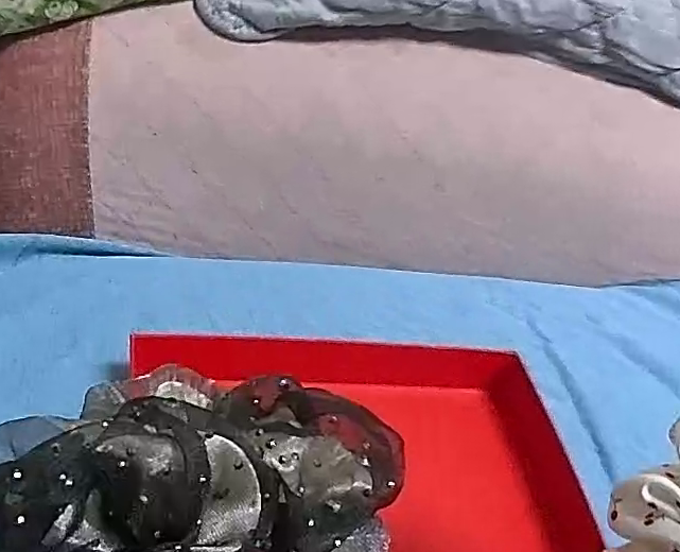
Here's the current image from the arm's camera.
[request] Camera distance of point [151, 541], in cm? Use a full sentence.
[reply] The distance between the lens and point [151, 541] is 10 cm.
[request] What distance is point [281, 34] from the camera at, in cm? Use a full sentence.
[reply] Measured from the camera, point [281, 34] is 46 cm away.
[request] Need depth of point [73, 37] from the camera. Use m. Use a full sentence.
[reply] The z-distance from the camera to point [73, 37] is 0.43 m.
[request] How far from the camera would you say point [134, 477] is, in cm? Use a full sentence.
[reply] Point [134, 477] appears at a camera distance of 10 cm.
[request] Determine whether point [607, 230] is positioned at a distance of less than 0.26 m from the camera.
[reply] no
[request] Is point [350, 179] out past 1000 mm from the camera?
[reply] no
